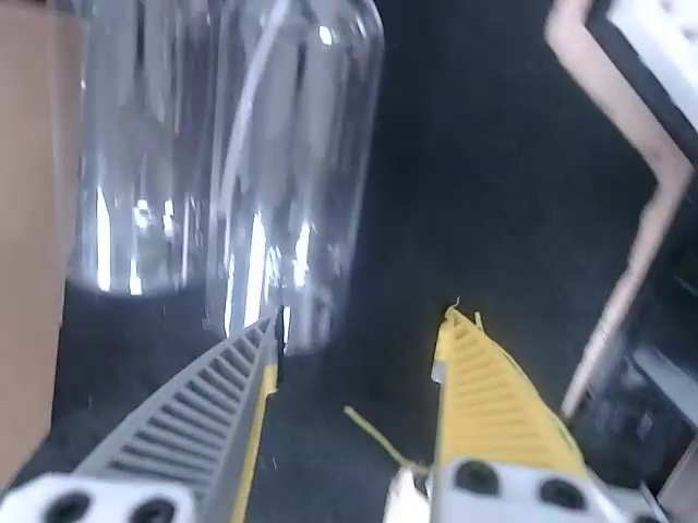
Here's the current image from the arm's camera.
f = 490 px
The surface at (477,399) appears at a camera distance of 4.0 inches.
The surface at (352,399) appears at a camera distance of 7.4 inches.
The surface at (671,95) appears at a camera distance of 5.6 inches.
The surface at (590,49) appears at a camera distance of 5.7 inches.
